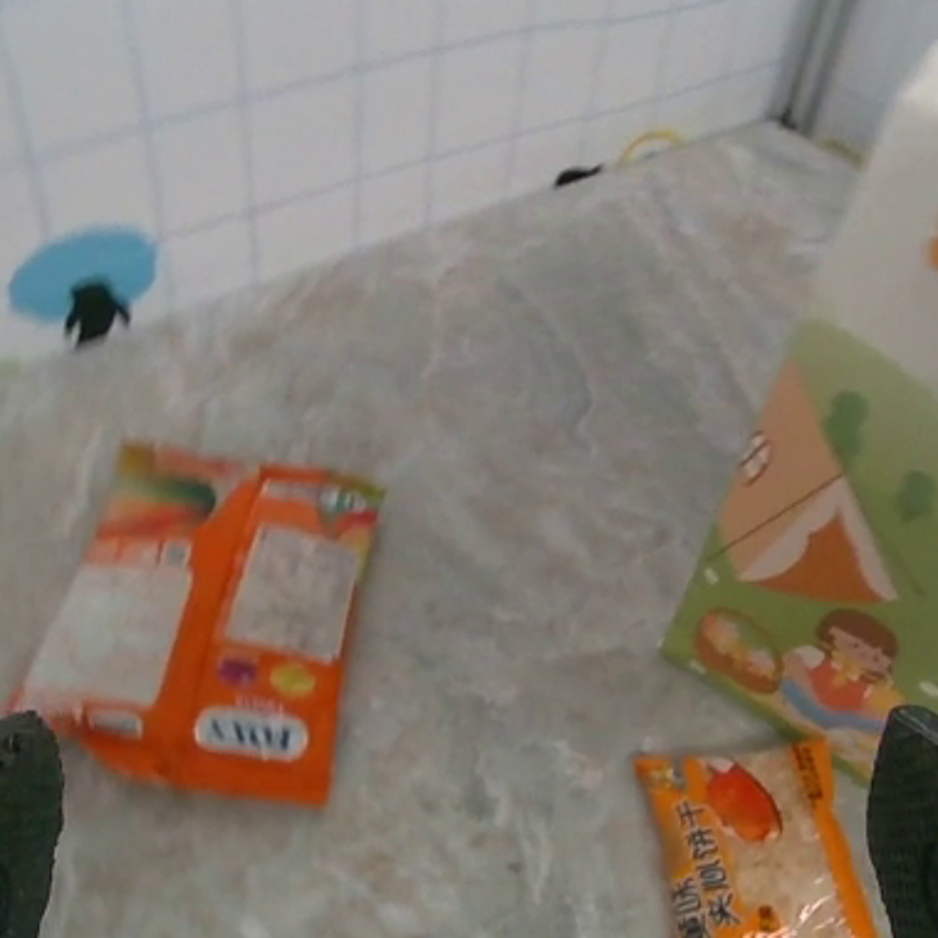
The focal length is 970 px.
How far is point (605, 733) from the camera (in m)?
0.413
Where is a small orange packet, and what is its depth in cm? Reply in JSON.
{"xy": [189, 659], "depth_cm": 40.3}
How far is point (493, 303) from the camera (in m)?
0.627
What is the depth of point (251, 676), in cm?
40.3
